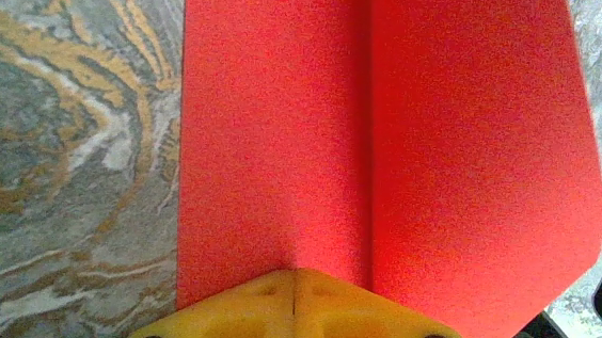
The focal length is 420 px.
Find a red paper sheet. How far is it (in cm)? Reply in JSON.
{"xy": [485, 191], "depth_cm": 7.5}
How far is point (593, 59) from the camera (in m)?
0.256
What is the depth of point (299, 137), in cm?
7.9
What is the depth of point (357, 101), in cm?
8.7
